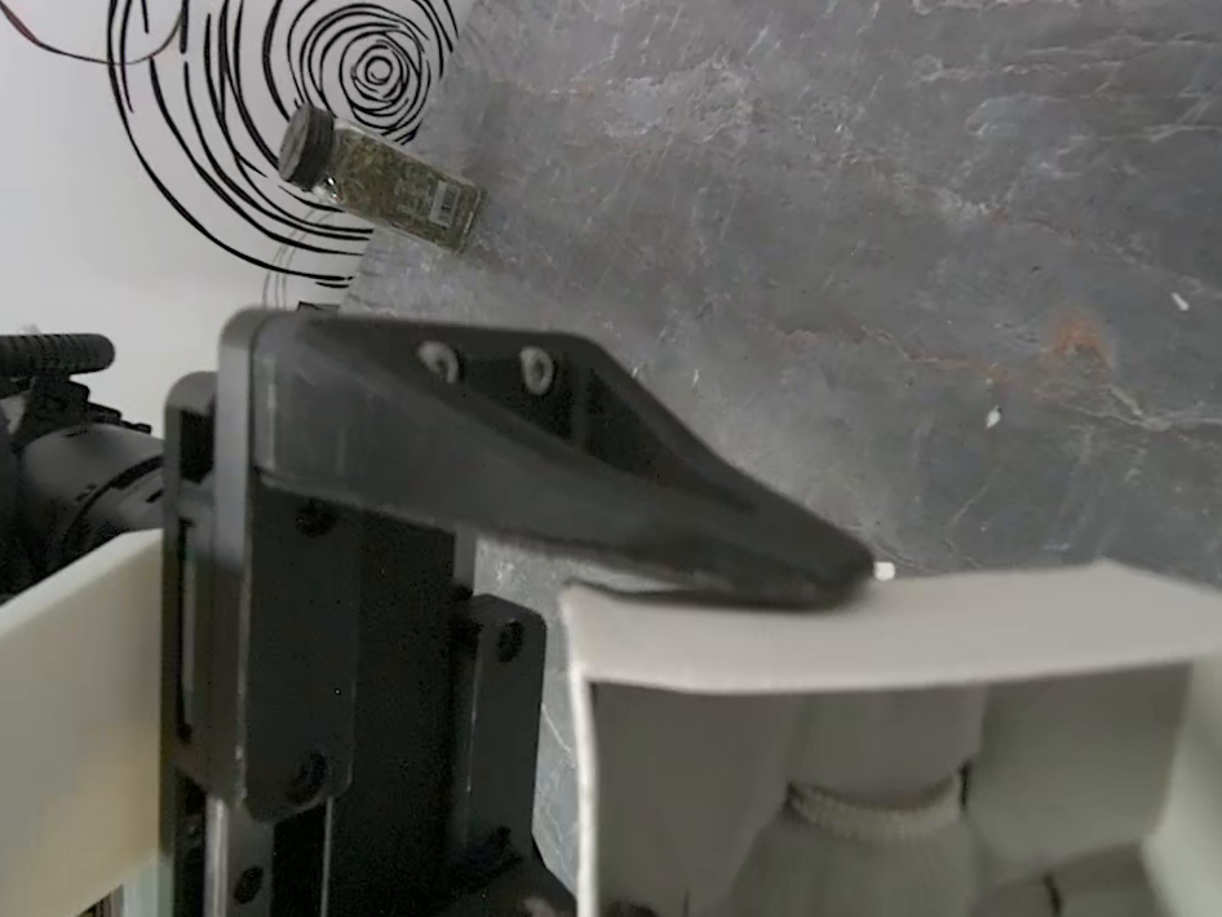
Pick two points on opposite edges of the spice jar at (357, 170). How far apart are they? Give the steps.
Physical size ≈ 11.2 cm
Edge pixels: (285, 136), (474, 225)
Size in the image = √((474 - 285)² + (225 - 136)²) = 209 px
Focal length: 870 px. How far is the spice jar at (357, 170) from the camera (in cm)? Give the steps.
Distance from the camera = focal length × physical size / size in the image = 870 × 11.2 / 209 = 46.6 cm
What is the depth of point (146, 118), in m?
0.599
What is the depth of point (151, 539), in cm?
13.6
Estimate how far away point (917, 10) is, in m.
0.302
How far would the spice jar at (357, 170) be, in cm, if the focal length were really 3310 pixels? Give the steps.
Distance from the camera = focal length × physical size / size in the image = 3310 × 11.2 / 209 = 177.4 cm
